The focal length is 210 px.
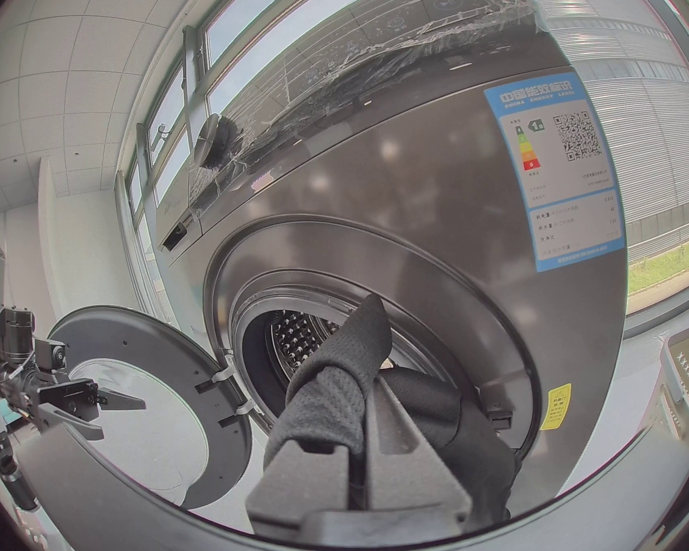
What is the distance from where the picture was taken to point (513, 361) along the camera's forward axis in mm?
120

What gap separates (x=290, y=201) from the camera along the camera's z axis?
15.9cm

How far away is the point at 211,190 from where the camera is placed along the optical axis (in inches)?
7.69

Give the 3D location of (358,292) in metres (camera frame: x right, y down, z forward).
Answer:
(0.011, 0.014, 0.168)

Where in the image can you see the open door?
(147, 387)

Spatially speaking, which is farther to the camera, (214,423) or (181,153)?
(181,153)

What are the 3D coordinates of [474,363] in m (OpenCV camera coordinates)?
(0.096, 0.068, 0.138)

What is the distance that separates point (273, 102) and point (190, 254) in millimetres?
242

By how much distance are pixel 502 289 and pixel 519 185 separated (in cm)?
6.1

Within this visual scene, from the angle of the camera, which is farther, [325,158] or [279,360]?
[279,360]

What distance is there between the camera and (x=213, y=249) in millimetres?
235

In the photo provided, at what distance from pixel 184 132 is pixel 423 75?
7.166 ft

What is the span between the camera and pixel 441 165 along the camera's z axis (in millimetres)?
104

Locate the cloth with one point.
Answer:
(330, 392)

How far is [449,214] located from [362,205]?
5.5 cm

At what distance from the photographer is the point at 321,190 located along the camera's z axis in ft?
0.472

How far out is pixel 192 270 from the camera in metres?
0.284

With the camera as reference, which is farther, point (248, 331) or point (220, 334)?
point (220, 334)

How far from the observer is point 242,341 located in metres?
0.278
